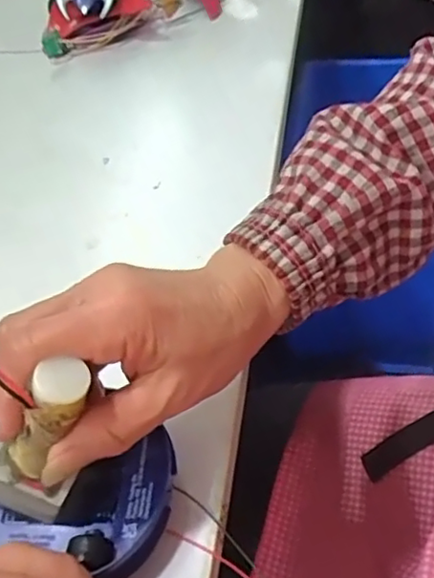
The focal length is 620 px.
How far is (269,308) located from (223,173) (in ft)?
1.510

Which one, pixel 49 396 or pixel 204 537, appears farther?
pixel 204 537

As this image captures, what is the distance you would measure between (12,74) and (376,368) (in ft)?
1.780

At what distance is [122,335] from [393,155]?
0.164 m

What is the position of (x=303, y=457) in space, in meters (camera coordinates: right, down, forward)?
(0.080, 0.156, 0.563)

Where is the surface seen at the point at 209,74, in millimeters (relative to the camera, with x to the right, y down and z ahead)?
(-7, -238, 694)

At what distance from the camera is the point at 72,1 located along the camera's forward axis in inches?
25.68

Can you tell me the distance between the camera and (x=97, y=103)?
0.634m

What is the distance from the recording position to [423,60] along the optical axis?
0.326 m

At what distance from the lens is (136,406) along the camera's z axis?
25.5 centimetres

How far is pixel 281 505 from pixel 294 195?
0.334m

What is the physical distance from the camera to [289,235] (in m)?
0.290

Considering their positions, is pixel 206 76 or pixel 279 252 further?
pixel 206 76

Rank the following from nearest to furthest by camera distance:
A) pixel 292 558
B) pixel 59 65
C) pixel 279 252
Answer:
pixel 279 252, pixel 292 558, pixel 59 65

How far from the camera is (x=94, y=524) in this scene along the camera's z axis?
291 millimetres

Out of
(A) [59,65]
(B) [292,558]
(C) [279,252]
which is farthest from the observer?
(A) [59,65]

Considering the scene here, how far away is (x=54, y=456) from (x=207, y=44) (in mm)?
554

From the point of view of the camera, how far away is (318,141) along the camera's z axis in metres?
0.314

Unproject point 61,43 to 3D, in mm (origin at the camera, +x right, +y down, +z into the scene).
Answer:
(-160, -254, 658)

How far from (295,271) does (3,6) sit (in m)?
0.772

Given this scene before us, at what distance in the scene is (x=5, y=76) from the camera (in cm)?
62.5

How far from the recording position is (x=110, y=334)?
24.1cm

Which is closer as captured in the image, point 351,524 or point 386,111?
point 386,111
